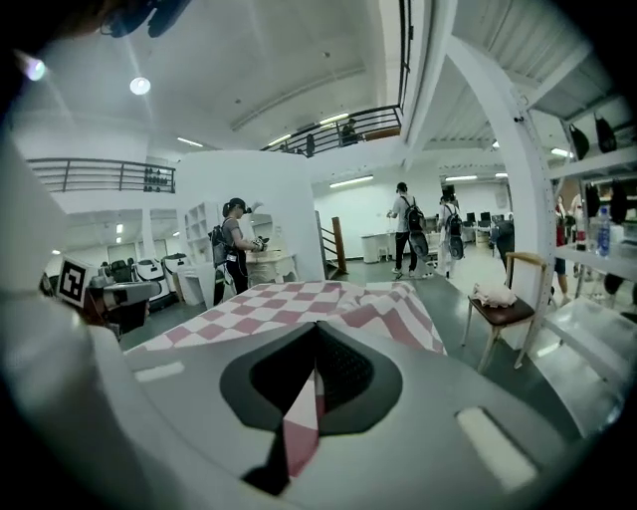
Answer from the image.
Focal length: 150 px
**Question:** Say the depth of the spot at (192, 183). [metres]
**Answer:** 2.612 m.

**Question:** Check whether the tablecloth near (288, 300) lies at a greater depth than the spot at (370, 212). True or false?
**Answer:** False.

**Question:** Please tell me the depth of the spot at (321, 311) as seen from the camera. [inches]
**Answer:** 16.2 in.

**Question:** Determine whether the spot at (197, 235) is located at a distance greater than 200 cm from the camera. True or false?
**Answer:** True.

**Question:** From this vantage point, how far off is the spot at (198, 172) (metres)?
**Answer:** 2.526 m.

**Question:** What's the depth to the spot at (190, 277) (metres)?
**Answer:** 2.304 m.

